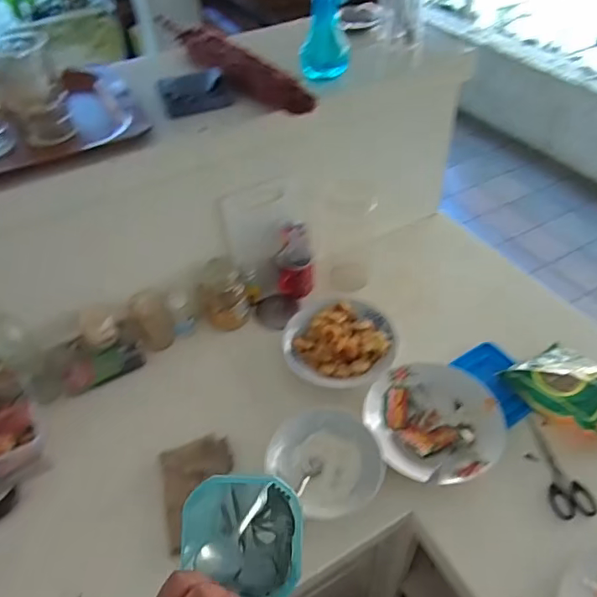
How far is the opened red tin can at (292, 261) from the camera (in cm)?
98.1
